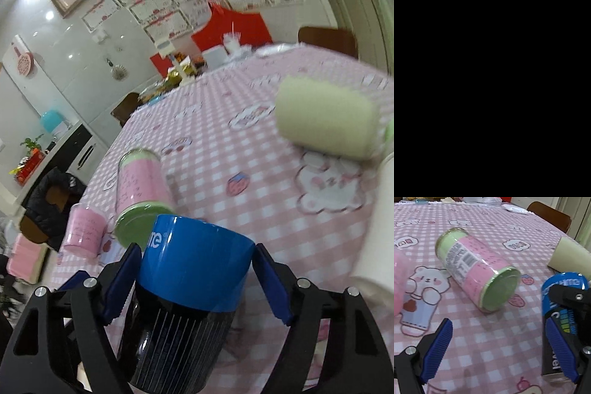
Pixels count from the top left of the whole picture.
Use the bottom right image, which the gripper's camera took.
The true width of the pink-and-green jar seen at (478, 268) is 6 cm.
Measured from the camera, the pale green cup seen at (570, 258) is 29 cm away.
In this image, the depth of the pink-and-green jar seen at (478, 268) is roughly 17 cm.
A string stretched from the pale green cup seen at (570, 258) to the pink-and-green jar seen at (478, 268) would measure 21 cm.
